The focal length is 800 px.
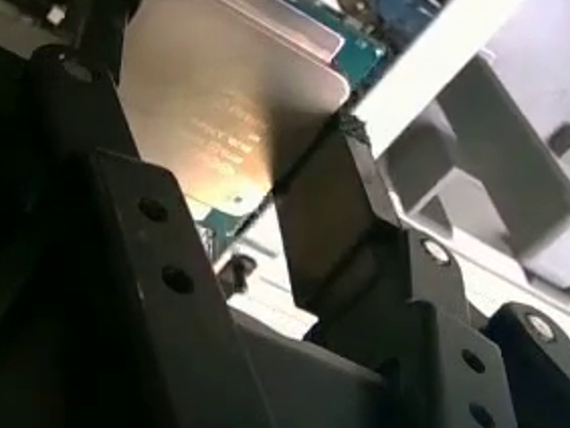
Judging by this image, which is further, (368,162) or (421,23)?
(421,23)

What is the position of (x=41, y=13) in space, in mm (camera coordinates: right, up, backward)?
(-110, 91, -345)

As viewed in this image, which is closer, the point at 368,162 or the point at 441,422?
the point at 441,422

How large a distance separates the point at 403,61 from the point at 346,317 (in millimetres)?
111

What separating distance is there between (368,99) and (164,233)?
0.494 feet

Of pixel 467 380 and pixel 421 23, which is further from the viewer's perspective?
pixel 421 23

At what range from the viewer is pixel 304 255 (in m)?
0.148

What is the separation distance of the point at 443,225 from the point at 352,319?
1.172ft

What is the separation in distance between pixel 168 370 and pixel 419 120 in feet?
1.256

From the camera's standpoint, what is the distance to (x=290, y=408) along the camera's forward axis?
0.274ft

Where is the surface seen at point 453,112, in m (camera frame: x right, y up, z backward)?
(0.082, 0.051, -0.403)

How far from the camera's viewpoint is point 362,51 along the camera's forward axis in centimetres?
14.2

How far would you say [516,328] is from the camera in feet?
0.386

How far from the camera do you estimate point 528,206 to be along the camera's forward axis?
32.6 cm

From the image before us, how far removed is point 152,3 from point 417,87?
10.9 centimetres

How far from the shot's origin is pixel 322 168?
152 millimetres

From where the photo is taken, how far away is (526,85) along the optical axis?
430 millimetres

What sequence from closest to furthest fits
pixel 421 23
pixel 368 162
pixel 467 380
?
pixel 467 380 → pixel 368 162 → pixel 421 23

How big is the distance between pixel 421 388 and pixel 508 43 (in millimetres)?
353

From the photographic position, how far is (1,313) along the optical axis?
0.297ft

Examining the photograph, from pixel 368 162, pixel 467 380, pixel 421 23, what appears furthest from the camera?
pixel 421 23

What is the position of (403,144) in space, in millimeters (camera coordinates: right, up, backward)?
(63, 39, -444)

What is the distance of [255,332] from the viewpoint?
0.090m
